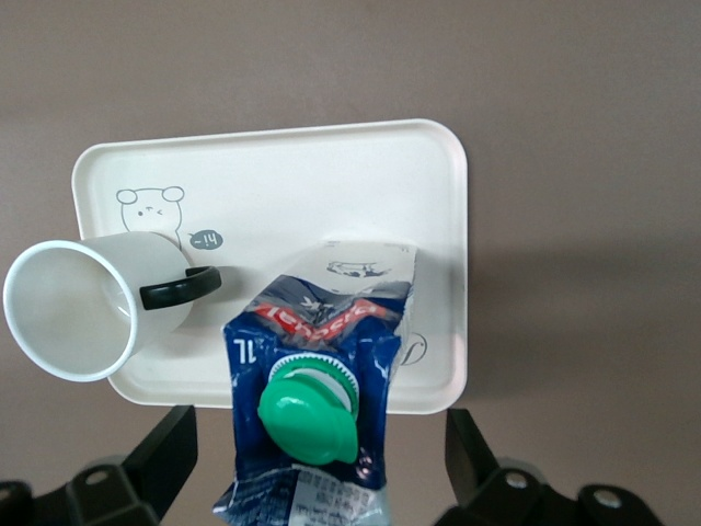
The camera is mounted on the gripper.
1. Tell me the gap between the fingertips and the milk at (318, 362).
3.7 cm
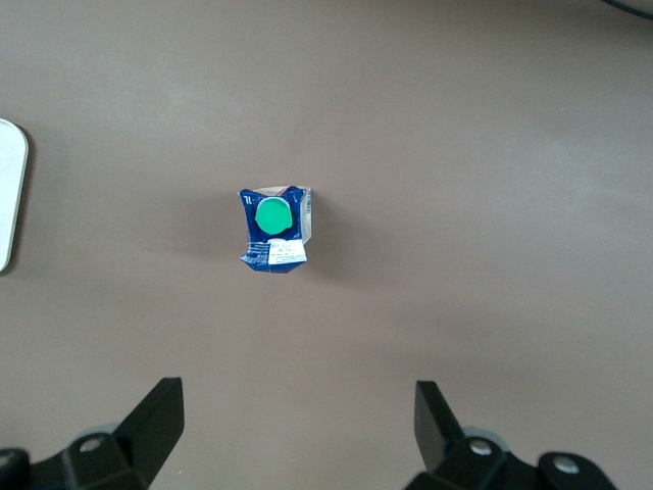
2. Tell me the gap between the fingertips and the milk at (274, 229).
21.6 cm
